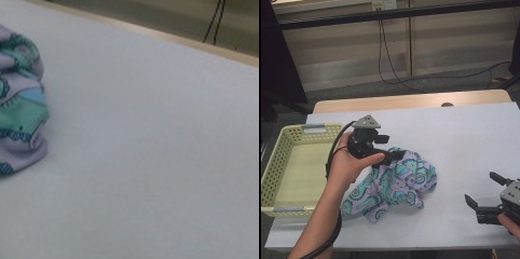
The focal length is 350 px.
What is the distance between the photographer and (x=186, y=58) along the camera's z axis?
429 millimetres

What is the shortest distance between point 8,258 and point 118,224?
0.204 feet

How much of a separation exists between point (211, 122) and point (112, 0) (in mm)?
1411

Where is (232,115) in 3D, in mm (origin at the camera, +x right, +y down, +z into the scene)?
(88, -12, 322)

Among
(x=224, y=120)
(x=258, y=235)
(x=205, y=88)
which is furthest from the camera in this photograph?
(x=205, y=88)

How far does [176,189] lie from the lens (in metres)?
0.226

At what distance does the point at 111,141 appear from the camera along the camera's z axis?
0.258 m

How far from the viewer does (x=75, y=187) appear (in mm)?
210

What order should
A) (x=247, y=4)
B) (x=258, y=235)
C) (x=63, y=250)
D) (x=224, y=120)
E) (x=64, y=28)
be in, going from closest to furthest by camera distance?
1. (x=63, y=250)
2. (x=258, y=235)
3. (x=224, y=120)
4. (x=64, y=28)
5. (x=247, y=4)

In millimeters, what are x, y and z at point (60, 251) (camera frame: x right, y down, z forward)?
(-35, 62, 171)

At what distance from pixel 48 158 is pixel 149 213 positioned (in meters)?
0.076

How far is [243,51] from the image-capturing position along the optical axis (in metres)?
1.468

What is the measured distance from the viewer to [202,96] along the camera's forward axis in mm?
346

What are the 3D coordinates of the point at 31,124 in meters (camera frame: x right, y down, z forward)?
(-0.064, -0.004, 0.218)

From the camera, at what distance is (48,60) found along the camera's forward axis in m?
0.370

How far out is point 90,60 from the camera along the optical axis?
0.385 metres

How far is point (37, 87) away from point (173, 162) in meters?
0.107

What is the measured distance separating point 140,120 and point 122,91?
5.2 cm

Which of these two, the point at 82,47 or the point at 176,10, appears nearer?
the point at 82,47

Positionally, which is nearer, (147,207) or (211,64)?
(147,207)

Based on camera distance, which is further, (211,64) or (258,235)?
(211,64)

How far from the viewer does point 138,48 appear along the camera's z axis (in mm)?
437

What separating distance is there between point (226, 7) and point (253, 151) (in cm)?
127.3
